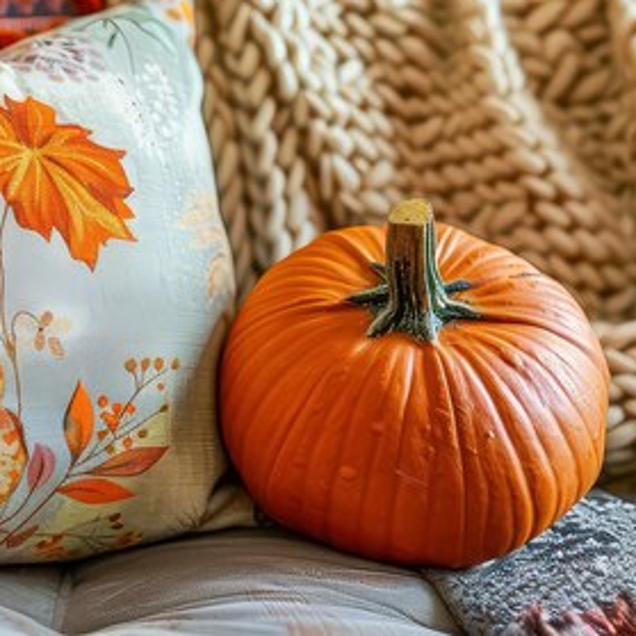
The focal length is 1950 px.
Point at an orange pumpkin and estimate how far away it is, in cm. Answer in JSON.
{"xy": [413, 393], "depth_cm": 114.2}
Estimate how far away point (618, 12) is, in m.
1.40
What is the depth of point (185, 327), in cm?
121.7
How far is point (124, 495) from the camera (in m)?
1.19
